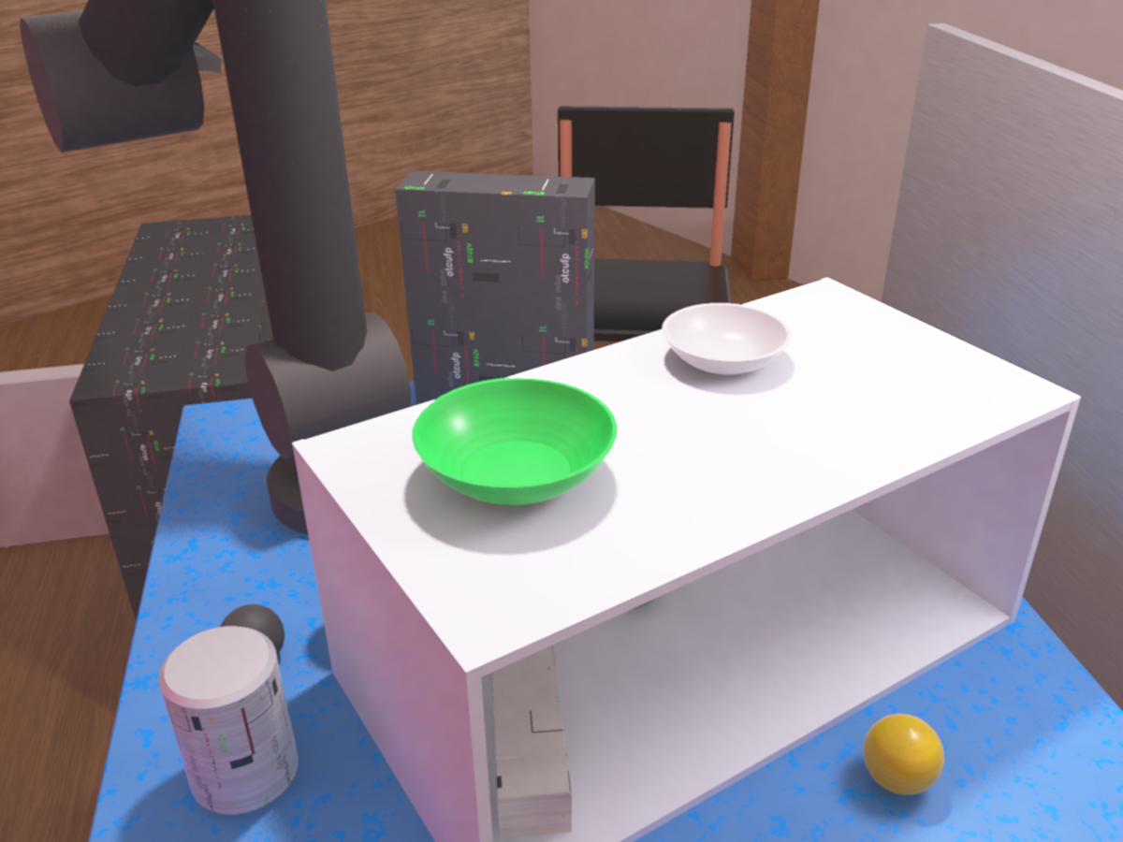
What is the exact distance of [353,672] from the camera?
2.458 feet

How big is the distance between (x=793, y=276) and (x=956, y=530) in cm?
289.1

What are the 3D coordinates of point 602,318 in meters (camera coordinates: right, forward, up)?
(0.094, 2.374, 0.236)

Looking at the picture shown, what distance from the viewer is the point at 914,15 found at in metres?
2.96

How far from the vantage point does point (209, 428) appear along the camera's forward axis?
112.9 centimetres

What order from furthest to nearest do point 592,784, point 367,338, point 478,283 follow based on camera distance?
point 478,283, point 367,338, point 592,784

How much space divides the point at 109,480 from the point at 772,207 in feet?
8.31

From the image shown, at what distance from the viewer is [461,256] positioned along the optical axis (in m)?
1.04

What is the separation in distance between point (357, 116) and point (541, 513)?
11.890ft

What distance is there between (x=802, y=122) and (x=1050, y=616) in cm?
264.9

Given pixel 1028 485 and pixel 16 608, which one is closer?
pixel 1028 485

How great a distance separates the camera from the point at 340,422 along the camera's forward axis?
91.6 cm

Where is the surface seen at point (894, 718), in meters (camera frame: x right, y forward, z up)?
(0.227, 0.704, -0.203)

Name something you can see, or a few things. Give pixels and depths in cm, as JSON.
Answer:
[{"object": "box", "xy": [494, 274], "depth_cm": 104.4}]

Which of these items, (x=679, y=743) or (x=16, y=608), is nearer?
(x=679, y=743)

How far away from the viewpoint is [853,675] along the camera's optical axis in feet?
2.61

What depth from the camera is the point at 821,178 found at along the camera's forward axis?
3.42 meters

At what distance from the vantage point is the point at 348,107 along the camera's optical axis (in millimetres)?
3916
